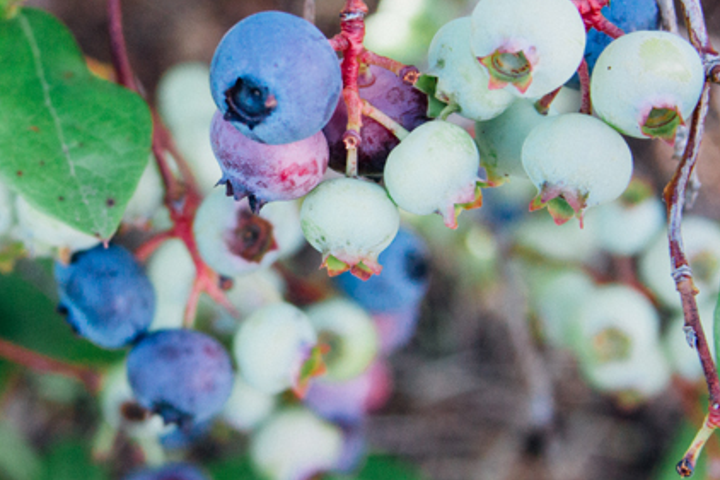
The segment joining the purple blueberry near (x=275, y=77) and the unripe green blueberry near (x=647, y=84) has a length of 3 centimetres.
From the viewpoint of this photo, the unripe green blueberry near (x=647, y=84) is 13 centimetres away.
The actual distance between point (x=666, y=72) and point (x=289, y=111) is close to 4 centimetres.
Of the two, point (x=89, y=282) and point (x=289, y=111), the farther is point (x=89, y=282).
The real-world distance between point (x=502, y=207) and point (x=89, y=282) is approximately 11 centimetres.
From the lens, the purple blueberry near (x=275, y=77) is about 13 centimetres away.
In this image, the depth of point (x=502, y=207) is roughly 25 centimetres.
